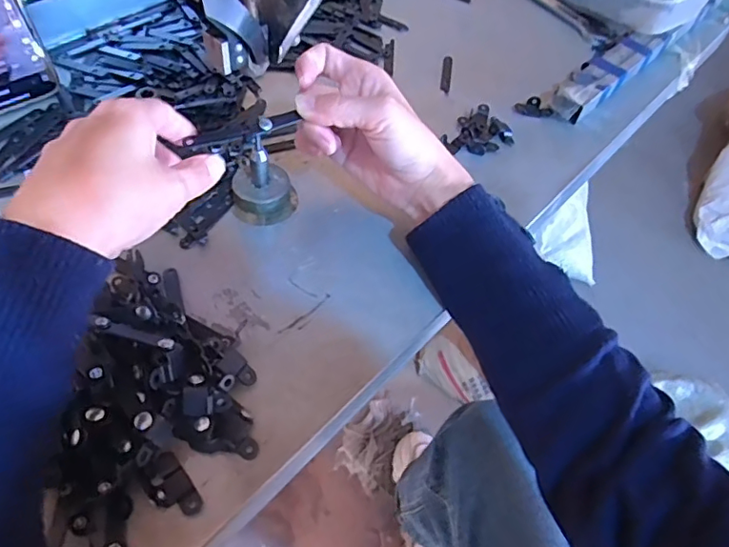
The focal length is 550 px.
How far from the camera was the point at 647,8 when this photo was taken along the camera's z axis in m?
0.52

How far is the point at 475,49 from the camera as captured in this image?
54.5 cm

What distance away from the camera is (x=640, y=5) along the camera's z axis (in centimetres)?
52.6

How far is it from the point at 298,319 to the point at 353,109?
132 mm

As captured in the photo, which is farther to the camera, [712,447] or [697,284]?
[697,284]

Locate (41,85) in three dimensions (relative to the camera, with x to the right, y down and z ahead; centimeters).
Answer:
(-24.9, -14.5, 42.0)

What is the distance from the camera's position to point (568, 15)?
0.59 meters

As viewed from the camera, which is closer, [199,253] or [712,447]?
[199,253]

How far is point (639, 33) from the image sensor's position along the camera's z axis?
0.55 m

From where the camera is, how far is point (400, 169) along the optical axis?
0.34 m

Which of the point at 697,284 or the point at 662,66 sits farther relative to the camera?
the point at 697,284

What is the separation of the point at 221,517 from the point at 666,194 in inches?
70.66

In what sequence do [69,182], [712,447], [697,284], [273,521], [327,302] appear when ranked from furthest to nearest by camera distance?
[697,284] → [712,447] → [273,521] → [327,302] → [69,182]

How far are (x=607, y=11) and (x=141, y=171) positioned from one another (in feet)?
1.75

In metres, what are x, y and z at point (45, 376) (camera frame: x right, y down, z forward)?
(-0.116, 0.038, 0.198)

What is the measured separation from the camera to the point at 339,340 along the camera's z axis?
33.3 cm

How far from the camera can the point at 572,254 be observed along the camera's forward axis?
1423mm

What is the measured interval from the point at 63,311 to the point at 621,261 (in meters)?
1.84

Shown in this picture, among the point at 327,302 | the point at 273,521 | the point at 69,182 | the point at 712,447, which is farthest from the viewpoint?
the point at 712,447

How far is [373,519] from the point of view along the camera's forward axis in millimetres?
1044

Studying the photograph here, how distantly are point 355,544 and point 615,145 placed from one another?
2.786 feet

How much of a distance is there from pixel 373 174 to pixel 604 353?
0.18 metres

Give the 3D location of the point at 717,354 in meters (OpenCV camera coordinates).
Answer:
(1.095, 0.253, 1.700)
